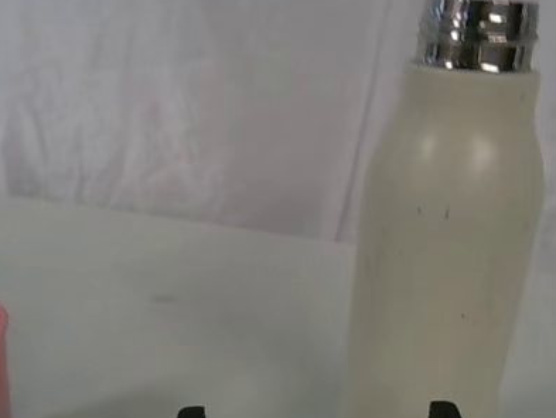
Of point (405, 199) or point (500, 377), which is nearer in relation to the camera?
point (405, 199)

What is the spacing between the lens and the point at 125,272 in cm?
48.8

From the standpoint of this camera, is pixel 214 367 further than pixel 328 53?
No

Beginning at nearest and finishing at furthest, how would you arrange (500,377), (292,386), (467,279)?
(467,279) < (500,377) < (292,386)

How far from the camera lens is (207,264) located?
1.681 ft

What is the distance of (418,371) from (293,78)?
1.436 feet

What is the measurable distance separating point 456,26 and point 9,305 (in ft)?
1.28

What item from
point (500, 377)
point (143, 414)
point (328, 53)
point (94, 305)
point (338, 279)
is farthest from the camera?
point (328, 53)

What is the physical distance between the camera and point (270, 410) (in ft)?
1.07

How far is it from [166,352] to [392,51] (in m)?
0.36

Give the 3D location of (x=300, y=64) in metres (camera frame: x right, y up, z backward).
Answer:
(0.024, 0.149, -0.585)

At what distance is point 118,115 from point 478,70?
0.55 meters

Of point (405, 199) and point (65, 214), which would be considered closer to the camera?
point (405, 199)

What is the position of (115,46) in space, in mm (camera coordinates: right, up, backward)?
(-180, 180, -634)

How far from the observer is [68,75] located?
66.0cm

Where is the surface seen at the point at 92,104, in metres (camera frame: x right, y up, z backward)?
(-0.216, 0.122, -0.664)

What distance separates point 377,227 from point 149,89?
1.624 ft

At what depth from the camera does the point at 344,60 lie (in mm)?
572

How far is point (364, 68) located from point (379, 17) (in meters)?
0.05

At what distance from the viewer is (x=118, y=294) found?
1.491 ft

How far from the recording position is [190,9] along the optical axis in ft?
1.96

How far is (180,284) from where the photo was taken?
474 mm

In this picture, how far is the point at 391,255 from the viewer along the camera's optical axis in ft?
0.64
